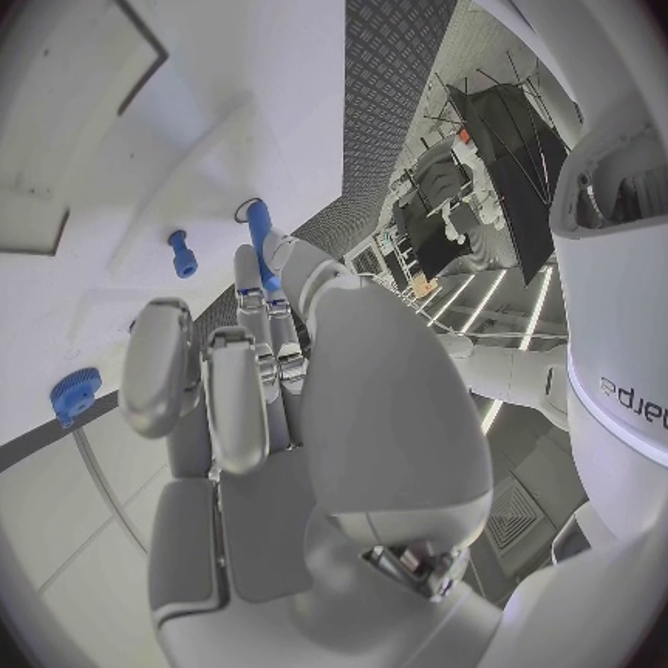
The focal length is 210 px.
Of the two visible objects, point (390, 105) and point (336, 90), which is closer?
point (336, 90)

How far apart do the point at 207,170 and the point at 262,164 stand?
0.034 meters

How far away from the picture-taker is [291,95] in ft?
0.234

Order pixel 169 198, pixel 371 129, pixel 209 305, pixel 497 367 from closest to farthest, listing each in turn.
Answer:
pixel 169 198 → pixel 371 129 → pixel 209 305 → pixel 497 367

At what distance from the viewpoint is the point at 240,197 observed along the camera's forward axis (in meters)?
0.109

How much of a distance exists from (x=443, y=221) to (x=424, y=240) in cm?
35.7

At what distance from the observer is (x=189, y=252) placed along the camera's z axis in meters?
0.096

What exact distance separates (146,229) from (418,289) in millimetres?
3783

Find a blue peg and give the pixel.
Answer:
[260,243]

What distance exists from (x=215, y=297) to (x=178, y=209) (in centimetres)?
14.7

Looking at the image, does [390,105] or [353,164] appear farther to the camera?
[353,164]

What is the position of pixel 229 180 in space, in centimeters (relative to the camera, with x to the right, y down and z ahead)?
(-5.6, -6.5, 9.1)

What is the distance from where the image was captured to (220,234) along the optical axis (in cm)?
12.5

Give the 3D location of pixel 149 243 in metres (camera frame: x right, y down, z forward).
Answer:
(-0.100, -0.038, 0.081)

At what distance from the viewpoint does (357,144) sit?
14.9 centimetres

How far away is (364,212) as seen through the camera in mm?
341

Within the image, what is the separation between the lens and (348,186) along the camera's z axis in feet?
0.693

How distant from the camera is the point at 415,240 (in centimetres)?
246.8
